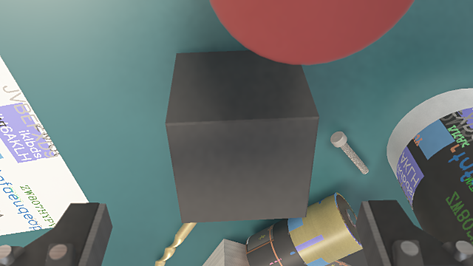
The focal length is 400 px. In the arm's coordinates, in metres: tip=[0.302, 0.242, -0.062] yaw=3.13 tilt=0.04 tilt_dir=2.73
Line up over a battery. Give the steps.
Battery: at (307, 236)
Where the gripper would land: (232, 169)
Gap right in the picture ≈ 0.042 m
Gap up in the picture ≈ -0.076 m
Picture right, in the arm's axes = (cos(yaw), sin(yaw)) = (cos(3.13), sin(3.13)) = (-1.000, 0.012)
Picture up, in the arm's axes = (-sin(yaw), cos(yaw)) = (-0.012, -1.000)
Move = gap right × picture right + gap up × picture up = 0.042 × (-1.000, 0.012) + (-0.076) × (-0.012, -1.000) = (-0.041, 0.077) m
New position = tip + move = (0.302, 0.242) + (-0.041, 0.077) = (0.261, 0.319) m
Distance to move = √((-0.041)² + 0.077²) = 0.087 m
Already lined up (within 0.02 m)? 0.087 ≥ 0.02, so no
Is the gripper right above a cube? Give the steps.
Cube: at (240, 137)
Where the gripper would land: (232, 169)
Gap right in the picture ≈ 0.003 m
Gap up in the picture ≈ 0.015 m
Picture right, in the arm's axes = (cos(yaw), sin(yaw)) = (cos(3.13), sin(3.13)) = (-1.000, 0.012)
Picture up, in the arm's axes = (-sin(yaw), cos(yaw)) = (-0.012, -1.000)
Move = gap right × picture right + gap up × picture up = 0.003 × (-1.000, 0.012) + 0.015 × (-0.012, -1.000) = (-0.003, -0.015) m
New position = tip + move = (0.302, 0.242) + (-0.003, -0.015) = (0.299, 0.227) m
Distance to move = √((-0.003)² + (-0.015)²) = 0.015 m
Lined up (within 0.02 m)? 0.015 < 0.02, so yes
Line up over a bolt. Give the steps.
Bolt: at (341, 141)
Where the gripper would land: (232, 169)
Gap right in the picture ≈ 0.056 m
Gap up in the picture ≈ -0.024 m (measured in the arm's xy plane; from this camera angle, the point appears above the landing spot)
Picture right, in the arm's axes = (cos(yaw), sin(yaw)) = (cos(3.13), sin(3.13)) = (-1.000, 0.012)
Picture up, in the arm's axes = (-sin(yaw), cos(yaw)) = (-0.012, -1.000)
Move = gap right × picture right + gap up × picture up = 0.056 × (-1.000, 0.012) + (-0.024) × (-0.012, -1.000) = (-0.056, 0.025) m
New position = tip + move = (0.302, 0.242) + (-0.056, 0.025) = (0.246, 0.267) m
Distance to move = √((-0.056)² + 0.025²) = 0.061 m
Already lined up (within 0.02 m)? 0.061 ≥ 0.02, so no
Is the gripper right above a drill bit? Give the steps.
Drill bit: at (176, 242)
Where the gripper would land: (232, 169)
Gap right in the picture ≈ -0.033 m
Gap up in the picture ≈ -0.104 m
Picture right, in the arm's axes = (cos(yaw), sin(yaw)) = (cos(3.13), sin(3.13)) = (-1.000, 0.012)
Picture up, in the arm's axes = (-sin(yaw), cos(yaw)) = (-0.012, -1.000)
Move = gap right × picture right + gap up × picture up = -0.033 × (-1.000, 0.012) + (-0.104) × (-0.012, -1.000) = (0.034, 0.104) m
New position = tip + move = (0.302, 0.242) + (0.034, 0.104) = (0.336, 0.346) m
Distance to move = √(0.034² + 0.104²) = 0.109 m
Lined up (within 0.02 m)? 0.109 ≥ 0.02, so no
